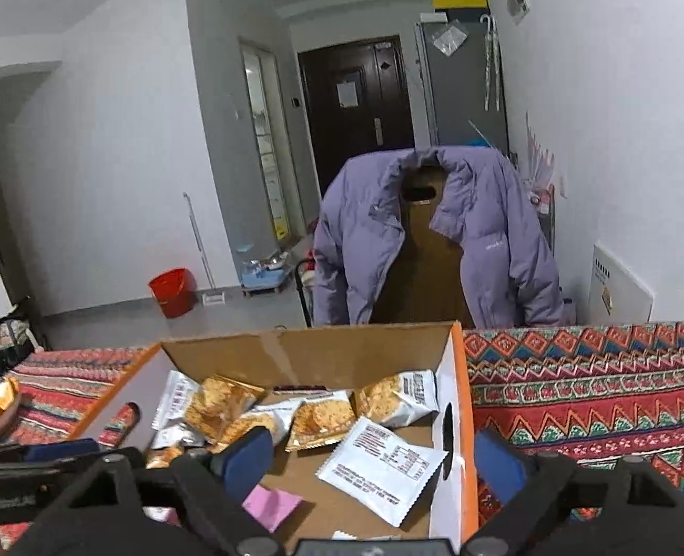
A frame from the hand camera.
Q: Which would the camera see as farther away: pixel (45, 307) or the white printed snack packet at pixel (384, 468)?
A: Farther: pixel (45, 307)
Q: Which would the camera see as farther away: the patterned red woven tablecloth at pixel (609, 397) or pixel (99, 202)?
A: Farther: pixel (99, 202)
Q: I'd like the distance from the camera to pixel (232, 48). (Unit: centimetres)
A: Its depth is about 274.6 cm.
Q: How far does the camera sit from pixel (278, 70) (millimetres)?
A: 3666 mm.
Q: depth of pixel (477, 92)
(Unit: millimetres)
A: 2378 mm.
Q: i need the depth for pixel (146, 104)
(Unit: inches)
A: Estimated at 93.9 in.
